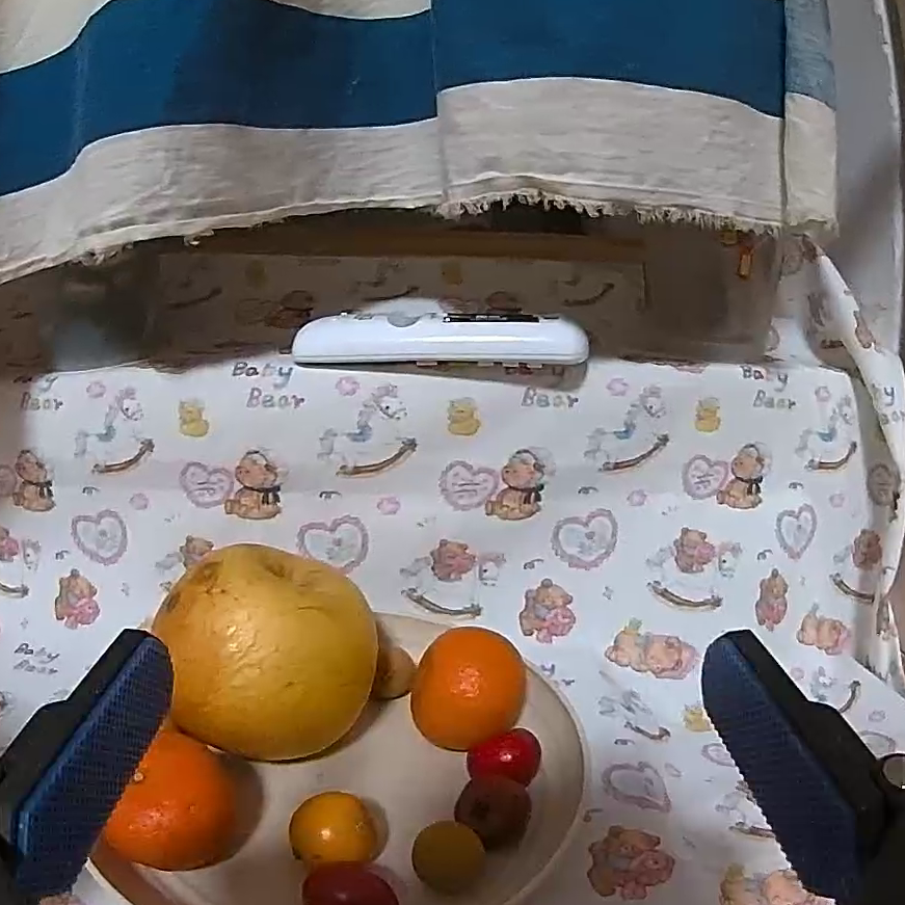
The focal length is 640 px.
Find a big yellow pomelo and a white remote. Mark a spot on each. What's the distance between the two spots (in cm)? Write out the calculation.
Big yellow pomelo: at (266, 665), depth ~ 20.0 cm
White remote: at (441, 343), depth ~ 29.0 cm
Offset across the image ~ 13.4 cm
Depth offset = 29.0 - 20.0 = 9.0 cm
Distance = sqrt(offset across the image**2 + depth offset**2) = sqrt(13.4**2 + 9.0**2) = 16.1 cm
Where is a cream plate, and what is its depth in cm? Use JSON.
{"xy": [527, 846], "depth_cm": 17.9}
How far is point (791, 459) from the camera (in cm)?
32.7
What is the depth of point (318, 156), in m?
0.299
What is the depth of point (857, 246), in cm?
31.8
